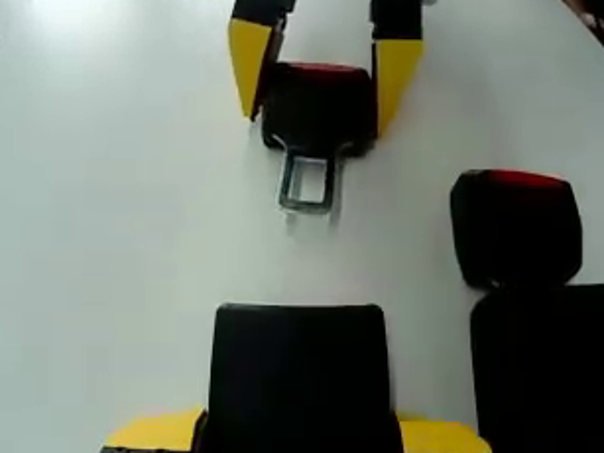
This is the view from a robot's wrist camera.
Let me know the depth of point [300, 129]. Use cm. Format: JSON -> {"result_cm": 18.0}
What depth does the camera see point [34, 414] at? Use cm. Format: JSON -> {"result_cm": 12.0}
What is the Euclidean distance between point [40, 304] and point [355, 40]? Use cm. Format: JSON -> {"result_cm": 23.6}
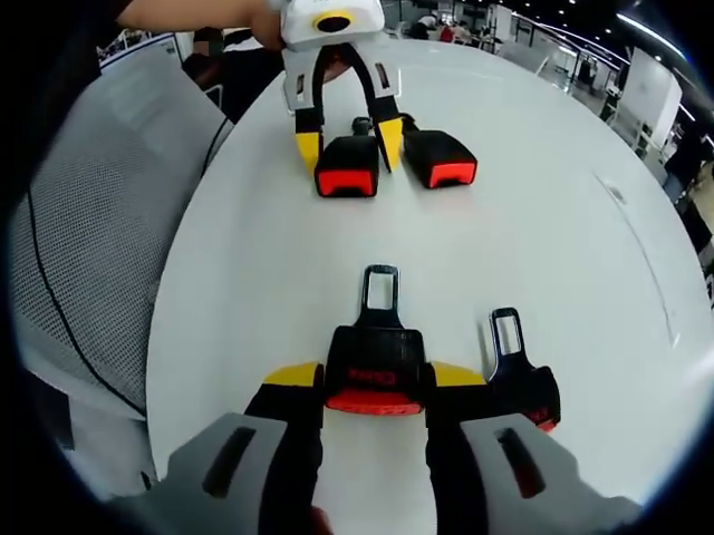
Let me know the depth of point [556, 287]. Use cm. Format: JSON -> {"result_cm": 14.1}
What depth does the camera see point [503, 100] at? Use cm. Format: JSON -> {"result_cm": 33.7}
What is the Euclidean distance between point [481, 180] and point [556, 287]? Use cm. Format: JSON -> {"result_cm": 12.4}
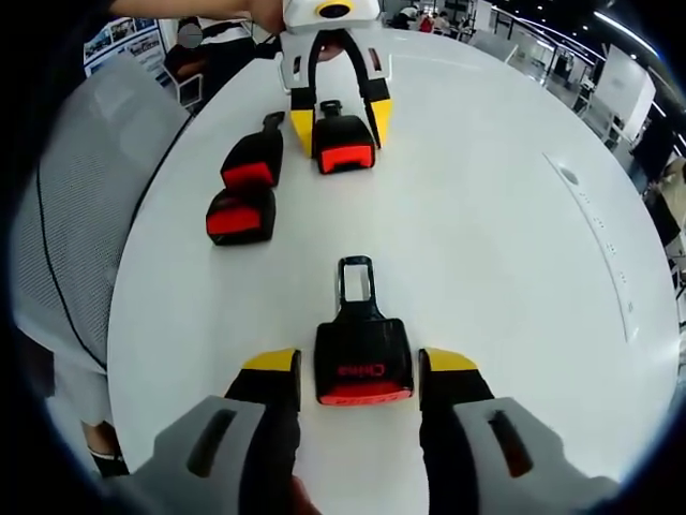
Let me know the depth of point [450, 201]. Use cm. Format: JSON -> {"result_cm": 18.4}
What depth does the camera see point [411, 298] at? Use cm. Format: JSON -> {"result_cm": 14.5}
What is the Euclidean distance between point [512, 166] and point [160, 190]? Use cm. Format: JSON -> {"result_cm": 45.4}
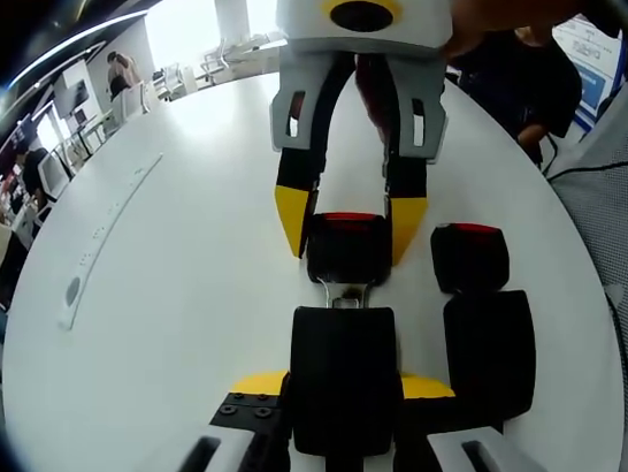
Let me know the depth of point [465, 173]. Use cm. Format: JSON -> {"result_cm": 21.4}
What depth does the camera see point [227, 185] at? Use cm. Format: JSON -> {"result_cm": 23.7}
What is the Euclidean distance between point [183, 118] and point [465, 173]? Use cm. Format: JSON -> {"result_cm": 53.1}
